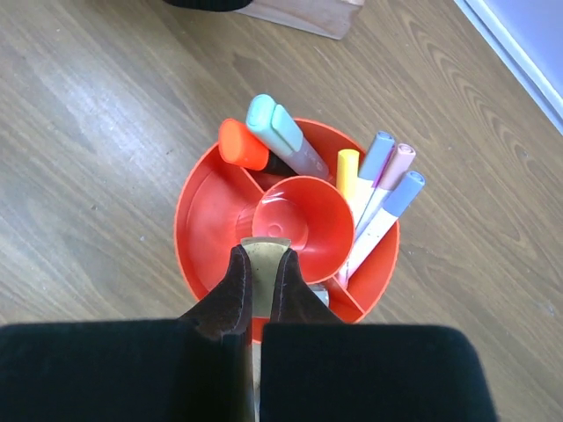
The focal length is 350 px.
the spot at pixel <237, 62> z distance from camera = 0.318 m.
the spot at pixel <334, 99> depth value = 0.337 m.
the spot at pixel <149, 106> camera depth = 0.298 m.
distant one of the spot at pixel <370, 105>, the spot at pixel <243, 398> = The spot at pixel <370, 105>.
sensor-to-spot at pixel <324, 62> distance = 0.338 m.
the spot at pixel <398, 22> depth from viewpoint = 0.360 m.
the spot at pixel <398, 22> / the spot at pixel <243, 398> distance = 0.398 m.
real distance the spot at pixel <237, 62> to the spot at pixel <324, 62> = 0.086 m.
